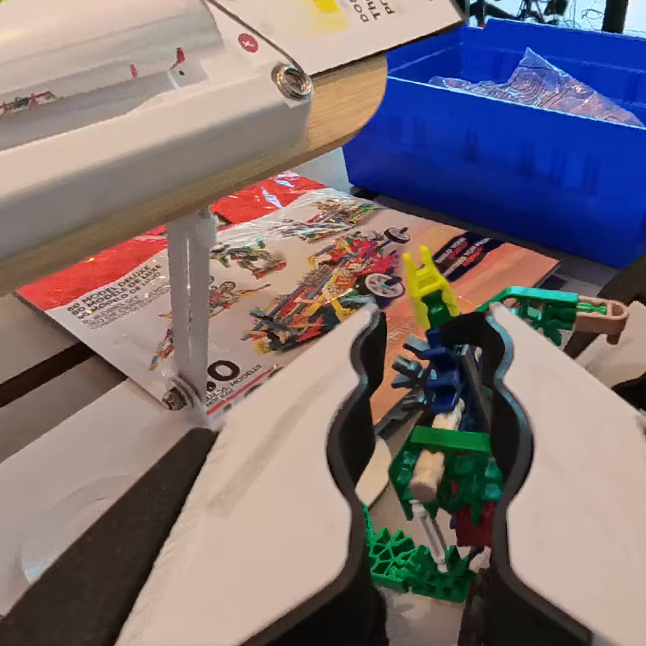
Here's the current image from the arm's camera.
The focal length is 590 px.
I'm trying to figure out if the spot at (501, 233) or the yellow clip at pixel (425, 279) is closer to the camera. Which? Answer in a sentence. The yellow clip at pixel (425, 279) sits closer.
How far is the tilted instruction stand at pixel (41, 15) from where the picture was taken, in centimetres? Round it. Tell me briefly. 16 centimetres or so.
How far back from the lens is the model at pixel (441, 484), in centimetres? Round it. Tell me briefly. Roughly 13 centimetres from the viewpoint.
